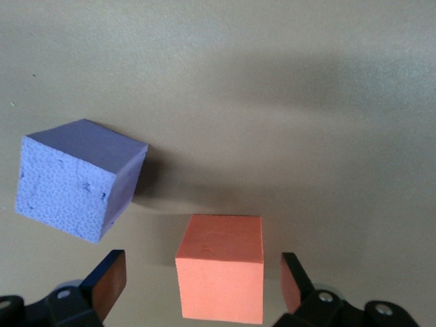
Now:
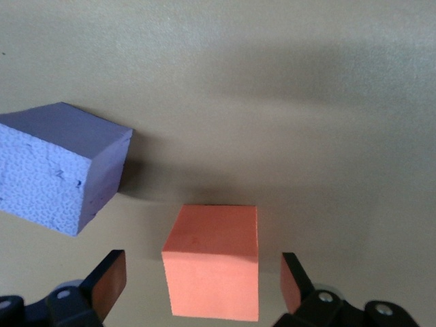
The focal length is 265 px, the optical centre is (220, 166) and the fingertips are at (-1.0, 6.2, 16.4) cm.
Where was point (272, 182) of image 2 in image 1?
[276, 194]
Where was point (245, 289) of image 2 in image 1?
[251, 293]
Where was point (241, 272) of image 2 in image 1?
[247, 278]
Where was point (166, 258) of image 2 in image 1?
[179, 264]
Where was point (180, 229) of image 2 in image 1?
[191, 237]
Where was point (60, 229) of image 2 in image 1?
[84, 237]
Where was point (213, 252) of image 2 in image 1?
[222, 258]
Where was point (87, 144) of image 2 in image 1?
[111, 159]
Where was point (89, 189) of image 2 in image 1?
[111, 200]
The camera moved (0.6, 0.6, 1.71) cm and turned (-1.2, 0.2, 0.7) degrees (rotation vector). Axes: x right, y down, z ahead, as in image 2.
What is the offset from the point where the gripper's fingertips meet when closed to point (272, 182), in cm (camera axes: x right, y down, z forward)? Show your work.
Match in image 1: (276, 194)
Lens distortion: small
With the camera's turn undone = (276, 194) rotated by (1.2, -0.2, -0.7) degrees = (275, 188)
Shift in y = 188 - 182 = 6 px, too small to triangulate
Depth by eye ≈ 20.5 cm
Right of the camera = (x - centre x) * depth / focal length = (272 - 220) * 20.5 / 265 = 4.0 cm
Down from the camera = (y - centre y) * depth / focal length = (182 - 166) * 20.5 / 265 = 1.2 cm
Offset = (right, down, depth) - fingertips = (4.0, 1.2, 20.5) - (-1.0, 6.2, 16.4) = (5.0, -5.0, 4.1) cm
Would the fingertips close on that exact spot? no
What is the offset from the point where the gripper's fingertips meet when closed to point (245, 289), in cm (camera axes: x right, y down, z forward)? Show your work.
Match in image 1: (251, 293)
Lens distortion: small
With the camera's turn undone = (251, 293) rotated by (1.2, -0.2, -0.7) degrees = (251, 286)
Shift in x = 251 - 245 = 6 px, too small to triangulate
Depth by eye ≈ 17.2 cm
Right of the camera = (x - centre x) * depth / focal length = (245 - 220) * 17.2 / 265 = 1.6 cm
Down from the camera = (y - centre y) * depth / focal length = (289 - 166) * 17.2 / 265 = 8.0 cm
Offset = (right, down, depth) - fingertips = (1.6, 8.0, 17.2) - (-1.0, 6.2, 16.4) = (2.6, 1.8, 0.8) cm
Would the fingertips close on that exact spot? no
